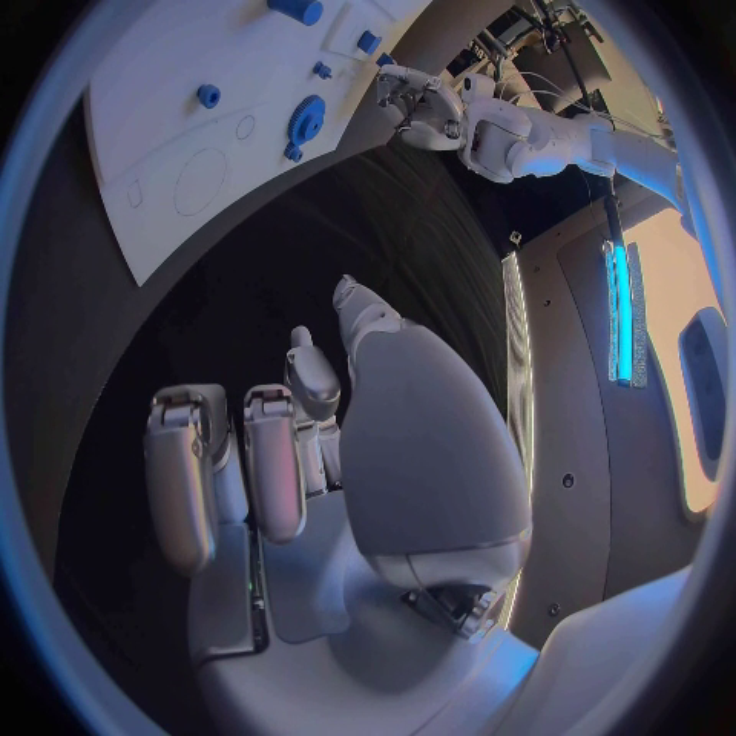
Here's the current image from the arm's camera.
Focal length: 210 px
nearer of the surface at x=223, y=224 and the surface at x=540, y=364: The surface at x=223, y=224.
nearer of the surface at x=525, y=272 and the surface at x=215, y=167: The surface at x=215, y=167.
nearer of the surface at x=279, y=174 and the surface at x=480, y=301: The surface at x=279, y=174.
the surface at x=397, y=190 camera range: 1.25 metres.
3D distance between the surface at x=279, y=174 and the surface at x=540, y=364: 2.03 metres.
the surface at x=223, y=224 ↔ the surface at x=397, y=190 distance: 1.39 metres.
